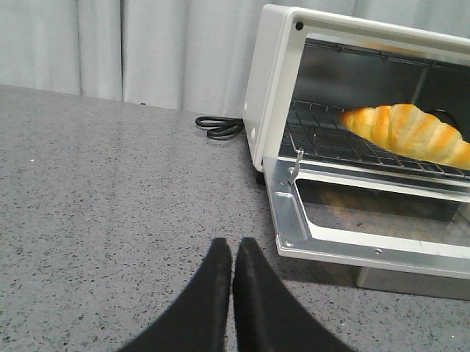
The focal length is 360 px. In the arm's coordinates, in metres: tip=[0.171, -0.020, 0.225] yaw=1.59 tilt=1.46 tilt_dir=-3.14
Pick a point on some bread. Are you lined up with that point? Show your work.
Bread: pixel (405, 131)
Where the gripper would land if lowered straight down: below the image
Offset right in the image ≈ 0.191 m
Offset up in the image ≈ 0.266 m
Image right, in the arm's axes = (cos(yaw), sin(yaw)) = (cos(1.59), sin(1.59)) = (-0.019, 1.000)
Image up, in the arm's axes = (-sin(yaw), cos(yaw)) = (-1.000, -0.019)
Move = offset right × image right + offset up × image up = 0.191 × (-0.019, 1.000) + 0.266 × (-1.000, -0.019) = (-0.270, 0.186) m
Target = tip + move = (0.171, -0.020) + (-0.270, 0.186) = (-0.099, 0.166) m
Distance to move = √((-0.270)² + 0.186²) = 0.328 m
Lined up (within 0.02 m)? 0.328 ≥ 0.02, so no
